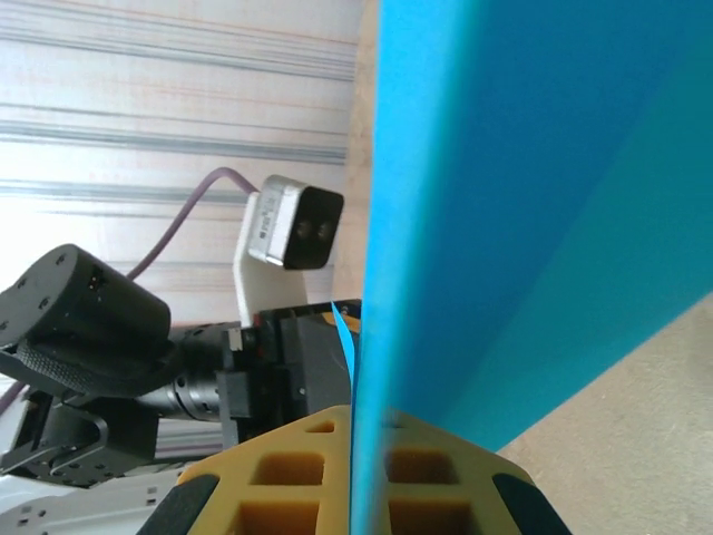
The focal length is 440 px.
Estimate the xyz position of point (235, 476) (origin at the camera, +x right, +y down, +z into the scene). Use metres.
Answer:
(-0.017, 0.031, 0.063)

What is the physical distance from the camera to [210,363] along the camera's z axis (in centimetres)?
22.5

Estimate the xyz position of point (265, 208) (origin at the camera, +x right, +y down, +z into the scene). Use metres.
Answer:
(-0.042, -0.027, 0.209)

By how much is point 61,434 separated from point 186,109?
44.1 cm

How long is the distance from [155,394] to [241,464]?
0.201 metres

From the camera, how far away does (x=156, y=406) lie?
24.7cm

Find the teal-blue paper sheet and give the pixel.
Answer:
(535, 223)

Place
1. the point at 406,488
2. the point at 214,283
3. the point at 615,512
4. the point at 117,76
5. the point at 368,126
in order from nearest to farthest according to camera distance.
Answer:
the point at 406,488
the point at 615,512
the point at 368,126
the point at 117,76
the point at 214,283

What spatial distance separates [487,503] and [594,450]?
5.95 inches

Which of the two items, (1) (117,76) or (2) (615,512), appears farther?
(1) (117,76)

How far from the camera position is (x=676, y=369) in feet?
0.471

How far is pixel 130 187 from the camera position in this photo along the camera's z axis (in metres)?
0.594

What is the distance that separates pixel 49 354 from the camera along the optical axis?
19.2cm

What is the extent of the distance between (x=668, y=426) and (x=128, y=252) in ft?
2.151

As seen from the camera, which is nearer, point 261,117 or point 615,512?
point 615,512

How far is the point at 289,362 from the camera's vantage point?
0.191 m

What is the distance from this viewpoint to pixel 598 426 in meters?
0.175

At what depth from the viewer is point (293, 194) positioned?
20.3cm
